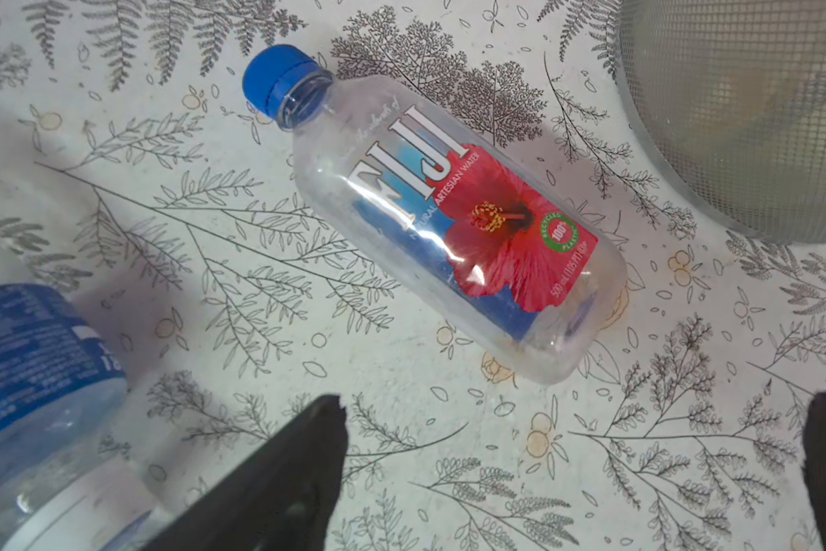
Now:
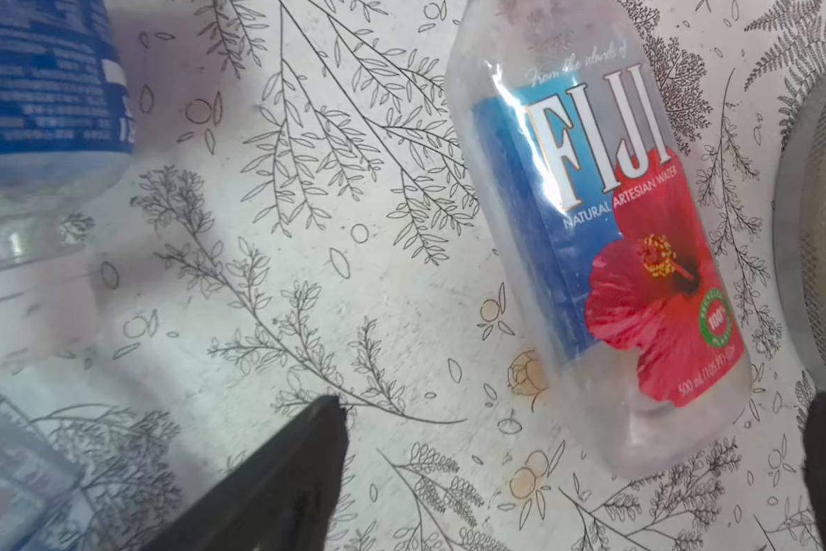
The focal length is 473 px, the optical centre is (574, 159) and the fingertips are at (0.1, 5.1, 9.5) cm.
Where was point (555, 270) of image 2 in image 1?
[431, 272]
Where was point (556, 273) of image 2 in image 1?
[432, 273]
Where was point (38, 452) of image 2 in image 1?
out of view
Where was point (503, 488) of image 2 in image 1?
[523, 456]
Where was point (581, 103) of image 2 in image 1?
[380, 155]
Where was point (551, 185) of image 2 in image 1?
[390, 218]
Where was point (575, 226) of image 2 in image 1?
[422, 234]
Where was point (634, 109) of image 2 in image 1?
[421, 135]
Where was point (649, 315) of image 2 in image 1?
[502, 258]
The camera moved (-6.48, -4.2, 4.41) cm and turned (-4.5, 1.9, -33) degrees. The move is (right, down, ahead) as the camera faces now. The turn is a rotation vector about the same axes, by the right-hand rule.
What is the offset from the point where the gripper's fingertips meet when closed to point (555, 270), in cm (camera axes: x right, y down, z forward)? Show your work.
In image 1: (431, 272)
Lens distortion: small
With the camera's turn undone = (431, 272) rotated by (4.5, -1.9, 33) degrees = (387, 136)
Shift in x = 387 - 555 = -168 px
Pixels from centre = 387 - 574 = -187 px
Depth = (focal length * move right - pixels from centre * move ahead) / shift = (473 * (-6.48) - (-187) * 4.41) / (-168) = (-3065.04 - (-824.67)) / (-168) = -2240.37 / (-168) = 13.3 cm
Right of the camera: about -0.5 cm
Down from the camera: about 2.9 cm
Offset = (right, down, depth) - fingertips = (-0.5, 2.9, 13.3) - (0.1, 5.1, 9.5) = (-0.6, -2.2, 3.8) cm
Between the fingers? no
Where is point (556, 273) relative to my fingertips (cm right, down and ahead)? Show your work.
In image 1: (432, 273)
Lens distortion: small
With the camera's turn undone = (432, 273) rotated by (4.5, -1.9, 33) degrees = (388, 138)
Shift in x = 388 - 556 = -168 px
Pixels from centre = 388 - 574 = -186 px
Depth = (focal length * move right - pixels from centre * move ahead) / shift = (473 * (-6.48) - (-186) * 4.41) / (-168) = (-3065.04 - (-820.26)) / (-168) = -2244.78 / (-168) = 13.4 cm
Right of the camera: about -0.5 cm
Down from the camera: about 3.0 cm
Offset = (right, down, depth) - fingertips = (-0.5, 3.0, 13.4) - (0.1, 5.1, 9.5) = (-0.6, -2.1, 3.9) cm
Between the fingers? no
